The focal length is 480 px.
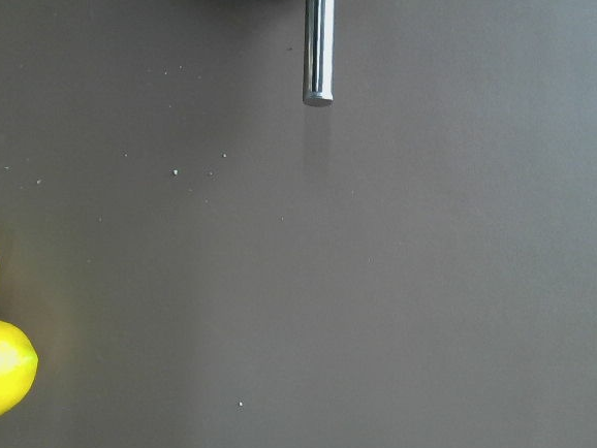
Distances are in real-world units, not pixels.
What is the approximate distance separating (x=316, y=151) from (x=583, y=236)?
0.21 m

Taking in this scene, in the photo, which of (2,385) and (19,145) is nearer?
(2,385)

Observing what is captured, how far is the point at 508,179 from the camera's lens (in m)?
0.35

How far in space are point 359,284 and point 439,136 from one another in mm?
123

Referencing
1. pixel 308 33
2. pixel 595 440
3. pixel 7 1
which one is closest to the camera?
pixel 308 33

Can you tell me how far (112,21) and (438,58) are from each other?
0.24 meters

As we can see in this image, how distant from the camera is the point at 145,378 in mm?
353

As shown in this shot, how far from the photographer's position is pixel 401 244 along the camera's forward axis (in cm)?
35.0

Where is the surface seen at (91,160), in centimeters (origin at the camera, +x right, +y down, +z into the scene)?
(-14.9, -4.6, 34.4)

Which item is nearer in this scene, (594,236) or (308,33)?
(308,33)

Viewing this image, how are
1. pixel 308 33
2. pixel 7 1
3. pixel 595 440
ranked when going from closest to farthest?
pixel 308 33
pixel 7 1
pixel 595 440

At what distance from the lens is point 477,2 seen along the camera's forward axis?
0.34m

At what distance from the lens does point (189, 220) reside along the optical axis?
13.68 inches

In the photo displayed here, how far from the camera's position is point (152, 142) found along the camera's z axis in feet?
1.13

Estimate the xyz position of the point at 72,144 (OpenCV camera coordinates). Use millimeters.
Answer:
(-162, -58, 343)

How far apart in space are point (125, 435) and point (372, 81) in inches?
12.44

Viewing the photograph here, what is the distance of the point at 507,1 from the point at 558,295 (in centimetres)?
21.9

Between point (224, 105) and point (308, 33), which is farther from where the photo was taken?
point (224, 105)

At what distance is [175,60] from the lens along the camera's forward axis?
1.119 ft

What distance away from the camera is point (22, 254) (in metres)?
0.35

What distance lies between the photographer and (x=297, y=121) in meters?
0.34

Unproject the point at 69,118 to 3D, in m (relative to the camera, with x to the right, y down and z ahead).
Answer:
(-0.164, -0.076, 0.342)
